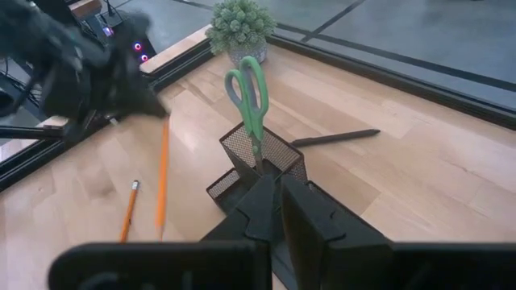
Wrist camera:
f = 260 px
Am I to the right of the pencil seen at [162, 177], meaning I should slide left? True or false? True
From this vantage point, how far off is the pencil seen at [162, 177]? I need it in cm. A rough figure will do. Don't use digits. Forty-six centimetres
